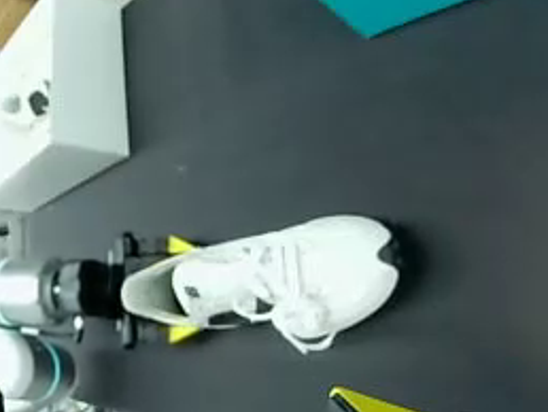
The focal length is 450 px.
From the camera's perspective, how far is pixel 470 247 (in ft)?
1.211

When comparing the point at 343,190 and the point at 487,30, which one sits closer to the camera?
the point at 487,30

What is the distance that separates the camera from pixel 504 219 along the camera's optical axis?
0.353m

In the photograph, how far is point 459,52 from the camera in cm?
38.6

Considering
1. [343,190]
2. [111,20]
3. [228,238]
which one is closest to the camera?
[343,190]

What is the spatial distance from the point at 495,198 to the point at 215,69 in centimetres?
38.6

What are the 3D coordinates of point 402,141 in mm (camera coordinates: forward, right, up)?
(418, 125, 62)

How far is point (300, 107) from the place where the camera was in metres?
0.492

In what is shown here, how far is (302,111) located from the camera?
49.0cm

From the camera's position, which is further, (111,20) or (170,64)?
(111,20)

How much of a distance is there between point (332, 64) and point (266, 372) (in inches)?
13.53

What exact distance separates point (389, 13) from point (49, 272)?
1.616 feet

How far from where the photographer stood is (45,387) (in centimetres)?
55.0

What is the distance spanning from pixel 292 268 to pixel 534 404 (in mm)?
252

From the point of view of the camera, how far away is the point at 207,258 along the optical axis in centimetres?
42.2

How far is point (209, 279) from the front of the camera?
16.14 inches

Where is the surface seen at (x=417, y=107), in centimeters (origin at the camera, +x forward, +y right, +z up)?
(41.1, 14.0, 9.4)

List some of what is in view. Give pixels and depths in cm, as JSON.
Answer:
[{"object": "sneaker", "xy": [275, 281], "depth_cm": 38.3}]
